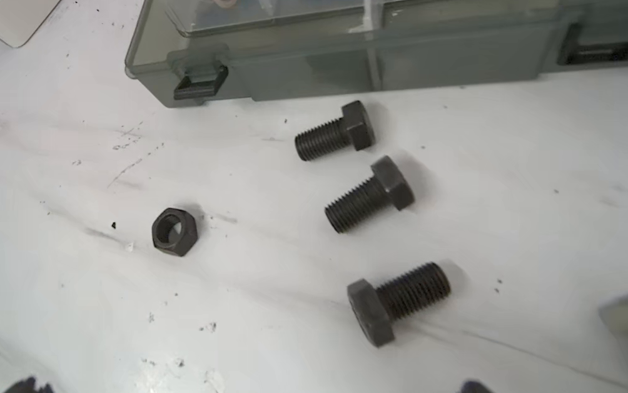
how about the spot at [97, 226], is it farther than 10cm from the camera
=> Yep
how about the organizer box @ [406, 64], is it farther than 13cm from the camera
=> Yep
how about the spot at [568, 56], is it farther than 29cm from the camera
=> Nope
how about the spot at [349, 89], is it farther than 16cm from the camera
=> Yep
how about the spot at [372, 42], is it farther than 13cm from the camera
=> Yep
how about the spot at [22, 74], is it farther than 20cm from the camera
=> Yep
